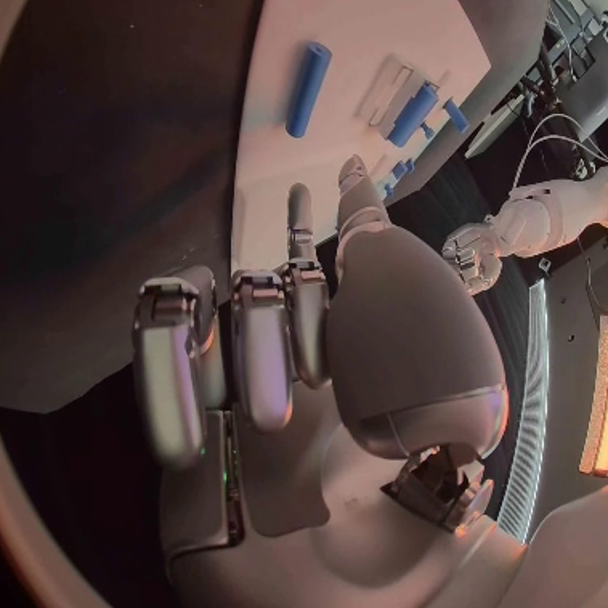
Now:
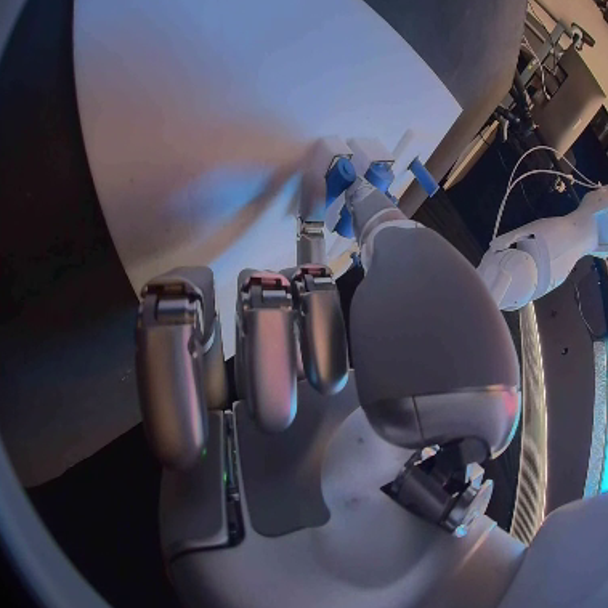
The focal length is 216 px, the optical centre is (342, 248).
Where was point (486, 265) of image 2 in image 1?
[505, 211]
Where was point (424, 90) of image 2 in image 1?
[462, 37]
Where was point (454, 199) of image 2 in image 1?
[475, 170]
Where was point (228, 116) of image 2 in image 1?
[347, 12]
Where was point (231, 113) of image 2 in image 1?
[349, 10]
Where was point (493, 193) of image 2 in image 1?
[514, 169]
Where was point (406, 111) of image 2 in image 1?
[448, 51]
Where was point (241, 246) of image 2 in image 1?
[319, 128]
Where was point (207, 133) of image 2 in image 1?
[333, 19]
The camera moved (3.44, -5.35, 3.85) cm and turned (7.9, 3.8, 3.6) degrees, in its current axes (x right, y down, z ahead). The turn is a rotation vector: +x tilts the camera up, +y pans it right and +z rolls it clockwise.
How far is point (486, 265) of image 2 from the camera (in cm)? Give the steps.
Same point in image 1: (505, 211)
Lens distortion: too large to triangulate
Estimated depth ~ 32.8 cm
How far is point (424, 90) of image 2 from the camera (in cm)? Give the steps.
Same point in image 1: (462, 37)
Lens distortion: too large to triangulate
Estimated depth ~ 16.4 cm
